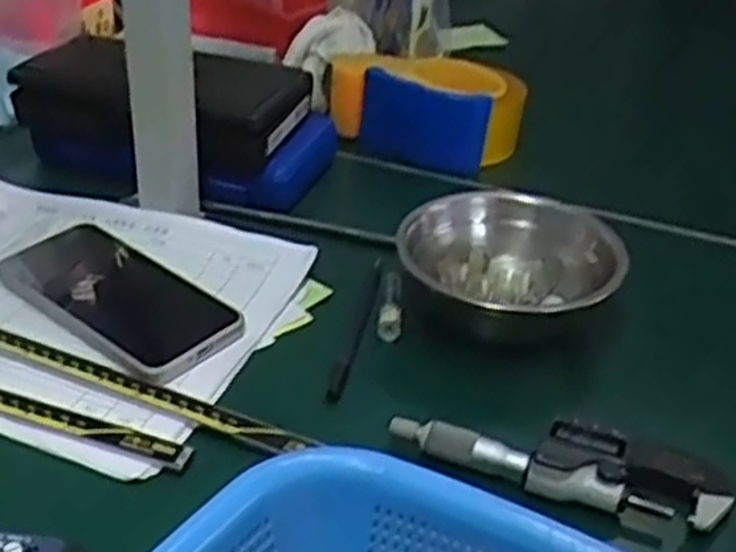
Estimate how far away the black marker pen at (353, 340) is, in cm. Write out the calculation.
Opposite edges: (381, 259), (329, 402)
Actual size parallel to the image plane: about 9.0 cm
Apparent size = sqrt((381 - 329)^2 + (402 - 259)^2) = 152 px
Focal length: about 930 px
Depth = focal length * actual size / apparent size = 930 * 9.0 / 152 = 55.1 cm
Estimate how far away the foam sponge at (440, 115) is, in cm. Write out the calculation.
Opposite edges: (329, 91), (520, 128)
Actual size parallel to the image plane: about 15.0 cm
Apparent size = sqrt((520 - 329)^2 + (128 - 91)^2) = 195 px
Depth = focal length * actual size / apparent size = 930 * 15.0 / 195 = 71.5 cm
